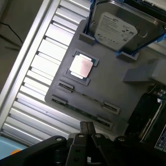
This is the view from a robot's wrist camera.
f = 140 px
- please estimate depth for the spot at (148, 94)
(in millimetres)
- 273 mm
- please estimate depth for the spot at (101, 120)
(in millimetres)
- 293 mm
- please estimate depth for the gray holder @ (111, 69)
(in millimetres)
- 313 mm
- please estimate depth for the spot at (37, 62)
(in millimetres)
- 312 mm
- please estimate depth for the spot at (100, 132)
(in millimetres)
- 317 mm
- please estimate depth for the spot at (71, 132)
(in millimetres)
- 316 mm
